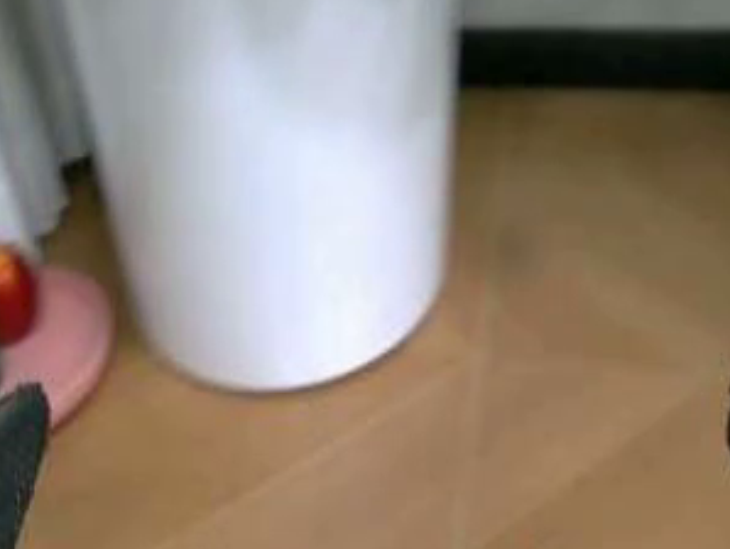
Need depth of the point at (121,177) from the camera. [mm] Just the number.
713
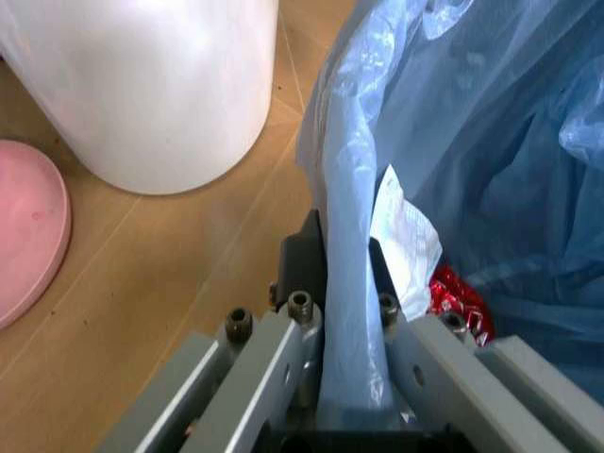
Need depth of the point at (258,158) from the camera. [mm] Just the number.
496
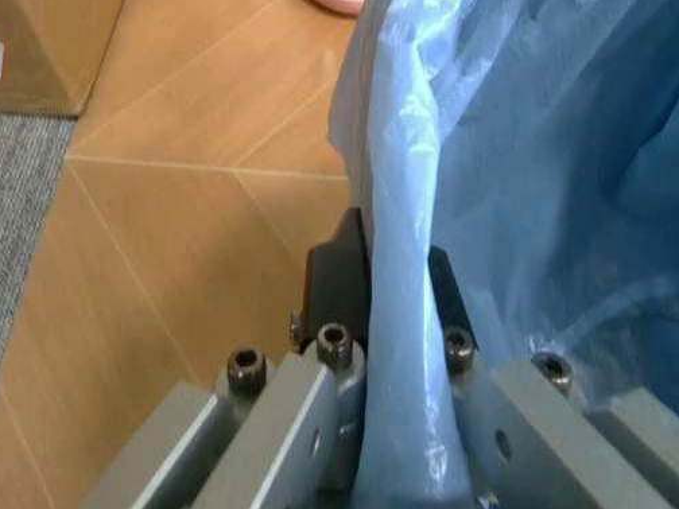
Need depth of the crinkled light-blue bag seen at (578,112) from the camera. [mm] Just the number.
202
